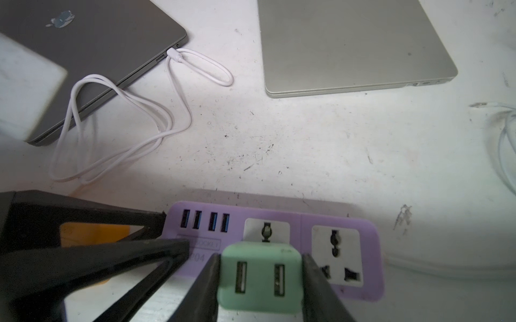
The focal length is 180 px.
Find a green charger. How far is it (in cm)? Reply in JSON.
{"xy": [260, 283], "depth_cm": 8.1}
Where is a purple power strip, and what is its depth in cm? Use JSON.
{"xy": [208, 242], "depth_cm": 13.2}
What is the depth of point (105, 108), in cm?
21.3
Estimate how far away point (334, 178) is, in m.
0.177
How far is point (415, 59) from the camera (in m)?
0.208
